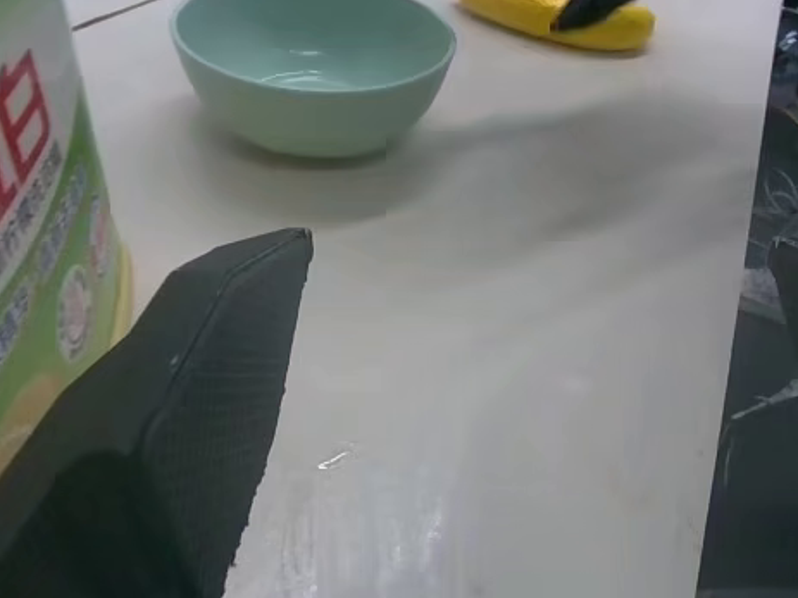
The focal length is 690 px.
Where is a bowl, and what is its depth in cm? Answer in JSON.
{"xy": [321, 68], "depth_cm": 36.9}
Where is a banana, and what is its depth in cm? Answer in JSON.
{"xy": [521, 7], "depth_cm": 46.9}
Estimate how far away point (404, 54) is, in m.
0.36
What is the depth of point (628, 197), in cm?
33.2
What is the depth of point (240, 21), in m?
0.34
